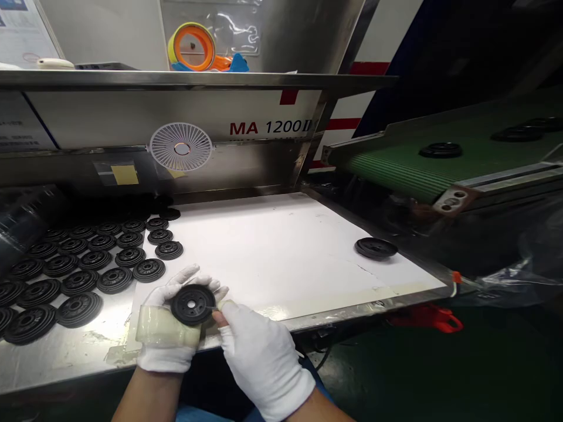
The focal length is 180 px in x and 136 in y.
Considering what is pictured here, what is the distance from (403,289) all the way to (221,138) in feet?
2.245

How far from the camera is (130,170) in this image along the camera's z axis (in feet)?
1.490

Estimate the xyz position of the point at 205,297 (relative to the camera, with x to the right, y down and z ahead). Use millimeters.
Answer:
(-111, 175, 261)

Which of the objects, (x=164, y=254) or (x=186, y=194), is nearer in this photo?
(x=164, y=254)

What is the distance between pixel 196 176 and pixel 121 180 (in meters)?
0.250

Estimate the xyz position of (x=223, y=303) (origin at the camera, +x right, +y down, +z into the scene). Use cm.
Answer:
(-7.8, 17.1, 24.8)

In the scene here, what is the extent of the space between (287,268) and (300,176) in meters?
0.518

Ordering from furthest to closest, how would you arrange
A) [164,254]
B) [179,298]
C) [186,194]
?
1. [186,194]
2. [164,254]
3. [179,298]

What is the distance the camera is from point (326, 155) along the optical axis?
0.661 meters

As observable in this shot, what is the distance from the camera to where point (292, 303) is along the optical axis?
1.137 feet

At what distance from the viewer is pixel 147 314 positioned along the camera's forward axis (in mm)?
186

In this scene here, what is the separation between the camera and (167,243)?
0.365m

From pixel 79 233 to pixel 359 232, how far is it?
2.375 feet

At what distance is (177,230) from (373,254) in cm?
45.7

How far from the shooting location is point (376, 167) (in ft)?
1.797

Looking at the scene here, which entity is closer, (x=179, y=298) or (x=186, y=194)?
(x=179, y=298)

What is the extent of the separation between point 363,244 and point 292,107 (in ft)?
1.955

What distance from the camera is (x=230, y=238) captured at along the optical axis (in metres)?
0.450

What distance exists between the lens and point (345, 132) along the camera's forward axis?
929 mm

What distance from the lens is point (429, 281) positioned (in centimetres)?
47.8

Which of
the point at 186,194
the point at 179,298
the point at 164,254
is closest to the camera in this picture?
the point at 179,298

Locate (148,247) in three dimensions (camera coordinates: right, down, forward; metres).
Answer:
(-0.304, 0.119, 0.361)
